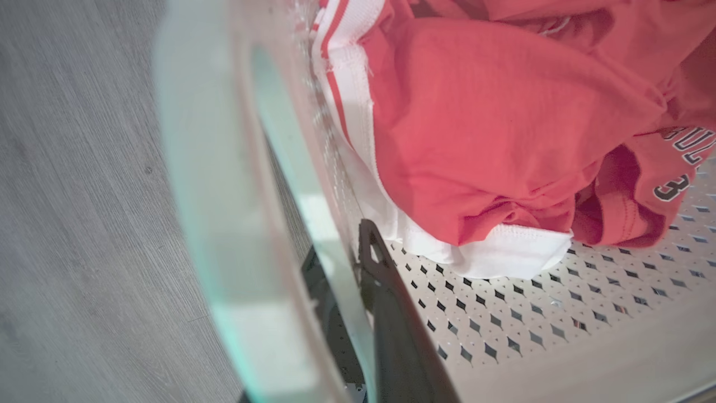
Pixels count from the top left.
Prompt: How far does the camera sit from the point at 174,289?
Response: approximately 41.3 cm

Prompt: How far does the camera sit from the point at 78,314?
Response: approximately 40.9 cm

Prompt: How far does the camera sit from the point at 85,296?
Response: approximately 40.5 cm

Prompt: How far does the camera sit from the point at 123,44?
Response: approximately 33.5 cm

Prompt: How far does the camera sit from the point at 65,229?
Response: approximately 38.0 cm

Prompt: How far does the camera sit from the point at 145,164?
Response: approximately 36.7 cm

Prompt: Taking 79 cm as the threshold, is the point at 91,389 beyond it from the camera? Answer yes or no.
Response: no

